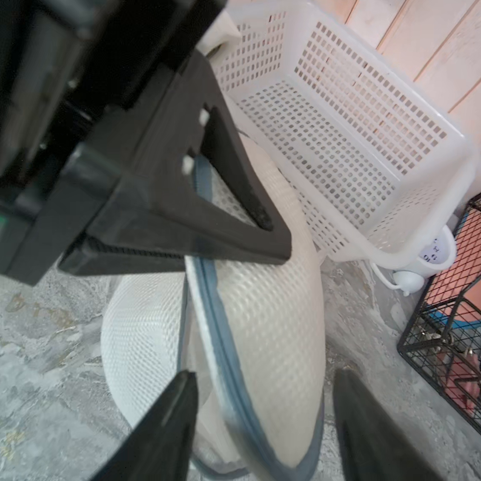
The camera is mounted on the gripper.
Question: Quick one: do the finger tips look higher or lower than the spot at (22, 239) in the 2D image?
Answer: Lower.

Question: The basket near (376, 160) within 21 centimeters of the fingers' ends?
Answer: No.

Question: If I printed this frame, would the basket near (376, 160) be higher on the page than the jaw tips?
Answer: Yes.

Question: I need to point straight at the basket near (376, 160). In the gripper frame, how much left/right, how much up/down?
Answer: 17.4 centimeters to the right and 3.6 centimeters down.

